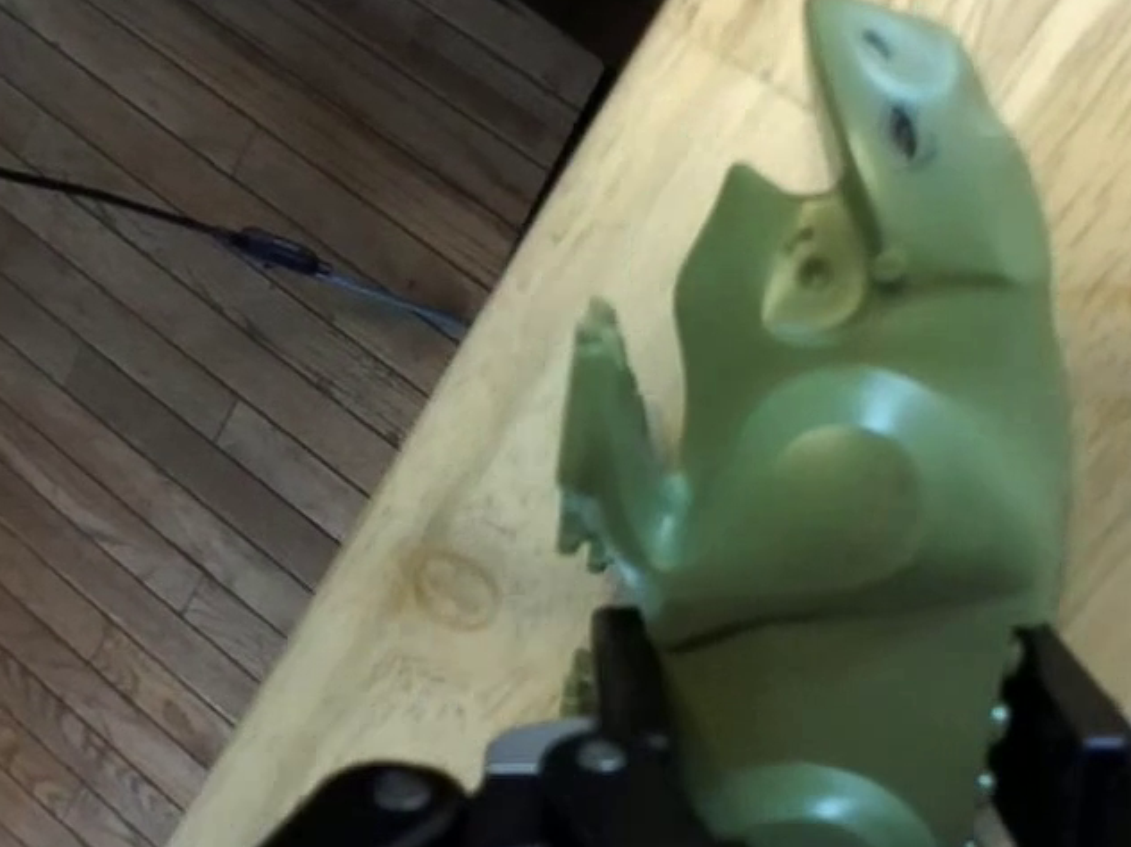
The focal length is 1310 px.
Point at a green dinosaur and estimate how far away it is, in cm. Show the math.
Pixel: (831, 547)
Endpoints: (561, 444), (1068, 509)
Span in the image = √((1068 - 561)² + (509 - 444)²) = 511 px
Real span ≈ 5.6 cm
Depth = focal length × real span / span in the image = 1310 × 5.6 / 511 = 14.4 cm
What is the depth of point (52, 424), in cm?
127.4
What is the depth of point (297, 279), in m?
1.153
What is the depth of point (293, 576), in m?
1.222
